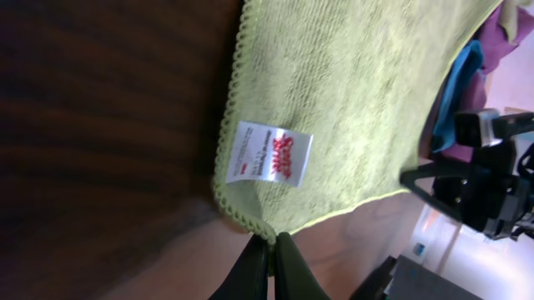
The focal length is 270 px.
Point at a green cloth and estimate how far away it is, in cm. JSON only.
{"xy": [344, 61], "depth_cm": 12.5}
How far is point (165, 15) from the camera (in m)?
0.062
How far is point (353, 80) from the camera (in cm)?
13.7
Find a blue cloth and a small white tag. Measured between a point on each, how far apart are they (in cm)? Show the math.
Blue cloth: pixel (470, 59), depth: about 40.3 cm
Small white tag: pixel (269, 154), depth: about 10.1 cm
Gap across the image: about 33.1 cm
Depth gap = 40.3 - 10.1 = 30.2 cm
Distance = sqrt(gap across the image^2 + depth gap^2) = sqrt(33.1^2 + 30.2^2) = 44.8 cm
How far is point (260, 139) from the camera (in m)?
0.095
